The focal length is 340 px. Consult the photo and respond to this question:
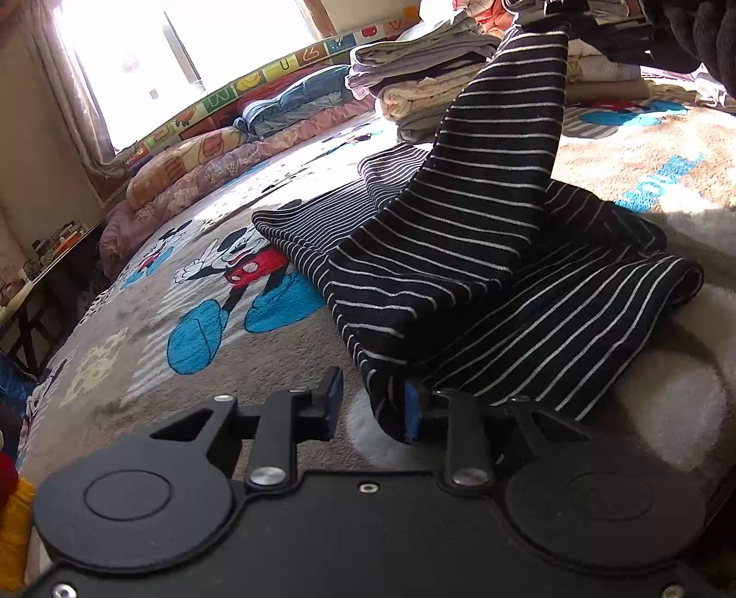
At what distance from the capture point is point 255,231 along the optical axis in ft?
1.574

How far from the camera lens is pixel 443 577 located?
0.121 feet

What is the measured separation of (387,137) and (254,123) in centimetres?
77.7

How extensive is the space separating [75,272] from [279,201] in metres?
1.816

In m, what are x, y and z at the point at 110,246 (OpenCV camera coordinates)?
(-1.130, -0.216, 1.171)

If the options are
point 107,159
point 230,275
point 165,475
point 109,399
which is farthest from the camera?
point 107,159

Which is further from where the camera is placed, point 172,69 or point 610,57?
point 172,69

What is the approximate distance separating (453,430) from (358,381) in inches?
4.49

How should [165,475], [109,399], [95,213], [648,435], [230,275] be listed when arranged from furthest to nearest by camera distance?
[95,213], [230,275], [109,399], [648,435], [165,475]

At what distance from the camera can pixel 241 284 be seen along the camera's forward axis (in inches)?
13.77

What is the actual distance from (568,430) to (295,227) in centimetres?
36.4

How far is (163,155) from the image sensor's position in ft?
4.009

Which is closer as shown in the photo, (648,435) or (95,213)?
(648,435)

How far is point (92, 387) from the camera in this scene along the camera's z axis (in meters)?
0.331

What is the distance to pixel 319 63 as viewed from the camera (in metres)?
1.456

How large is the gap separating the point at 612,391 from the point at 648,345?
36 millimetres

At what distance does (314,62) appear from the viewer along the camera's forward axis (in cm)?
144.6

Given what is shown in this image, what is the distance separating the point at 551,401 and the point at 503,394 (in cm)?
2.2

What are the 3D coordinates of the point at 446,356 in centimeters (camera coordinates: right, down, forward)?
(3.8, 3.0, 16.6)

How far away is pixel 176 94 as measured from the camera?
54.46 inches

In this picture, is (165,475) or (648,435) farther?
(648,435)

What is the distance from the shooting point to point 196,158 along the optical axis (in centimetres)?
119.3

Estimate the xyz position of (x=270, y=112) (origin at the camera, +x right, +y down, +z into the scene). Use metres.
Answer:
(-0.385, -0.712, 1.158)
